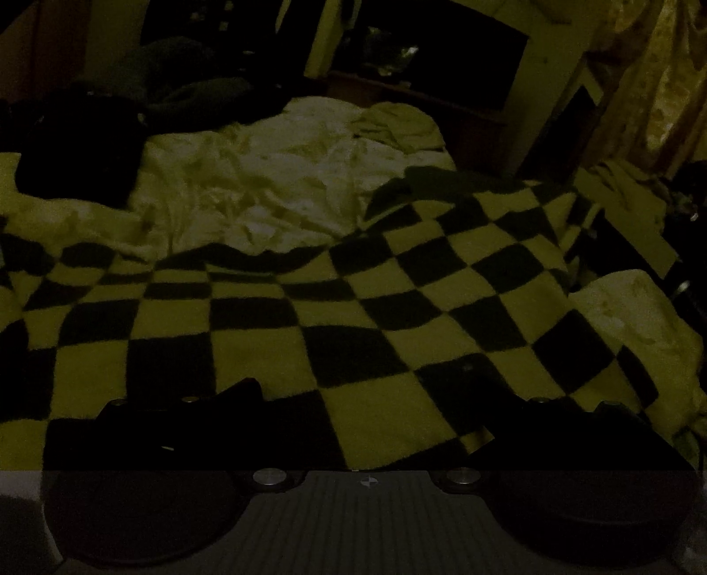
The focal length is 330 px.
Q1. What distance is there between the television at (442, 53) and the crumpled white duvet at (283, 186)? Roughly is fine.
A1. 69 inches

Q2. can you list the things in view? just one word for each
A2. blanket, bedding, television, curtain, clothes, gripper

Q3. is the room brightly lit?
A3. no, the room is quite dark.

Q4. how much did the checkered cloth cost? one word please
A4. unknown

